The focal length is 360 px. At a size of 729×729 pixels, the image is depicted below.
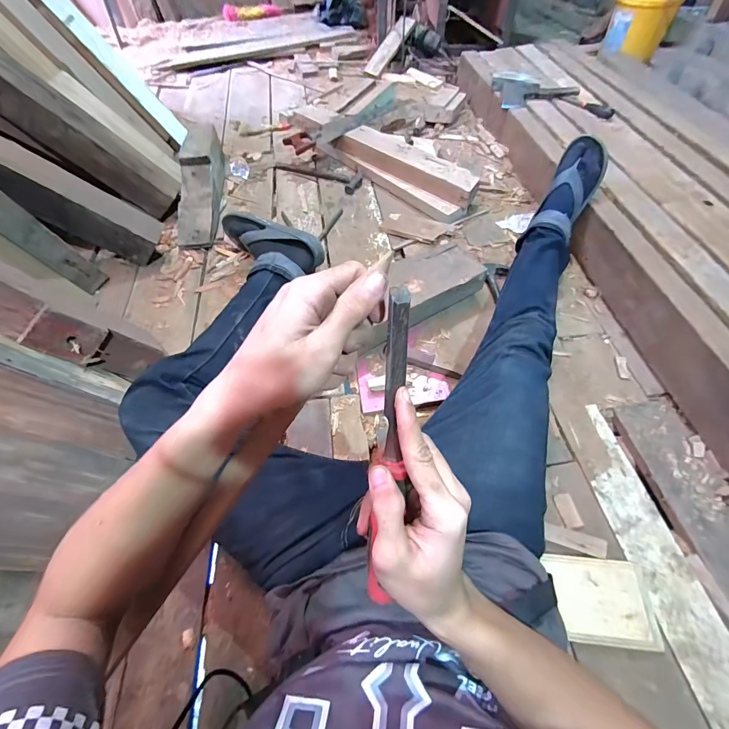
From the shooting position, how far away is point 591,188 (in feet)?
2.887

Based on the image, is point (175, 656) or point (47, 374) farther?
point (47, 374)

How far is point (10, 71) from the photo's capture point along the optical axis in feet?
3.095

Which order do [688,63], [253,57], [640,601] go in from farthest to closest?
[253,57]
[688,63]
[640,601]

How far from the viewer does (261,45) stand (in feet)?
6.833

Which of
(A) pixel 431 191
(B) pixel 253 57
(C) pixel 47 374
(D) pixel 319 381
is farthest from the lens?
(B) pixel 253 57

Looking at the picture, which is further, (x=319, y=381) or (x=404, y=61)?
(x=404, y=61)

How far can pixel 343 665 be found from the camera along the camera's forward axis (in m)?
0.305

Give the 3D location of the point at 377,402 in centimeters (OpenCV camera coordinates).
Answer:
(2.8, 8.1, 76.4)

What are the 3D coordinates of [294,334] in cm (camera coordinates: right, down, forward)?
(-4.1, -1.8, 21.2)

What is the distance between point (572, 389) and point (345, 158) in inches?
41.01

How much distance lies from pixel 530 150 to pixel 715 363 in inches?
33.42

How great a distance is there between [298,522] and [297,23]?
277.1cm

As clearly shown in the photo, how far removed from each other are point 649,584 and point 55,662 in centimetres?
72.0

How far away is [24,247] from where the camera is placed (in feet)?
2.694

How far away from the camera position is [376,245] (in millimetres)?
1067

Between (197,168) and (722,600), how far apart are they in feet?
5.188

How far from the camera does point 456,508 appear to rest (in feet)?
0.736

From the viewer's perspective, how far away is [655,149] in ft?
3.591

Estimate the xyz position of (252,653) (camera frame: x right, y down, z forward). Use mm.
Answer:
(-167, 430, 537)

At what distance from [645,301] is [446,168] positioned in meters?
0.666

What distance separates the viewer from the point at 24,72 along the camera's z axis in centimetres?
97.6

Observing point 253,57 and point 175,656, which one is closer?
point 175,656
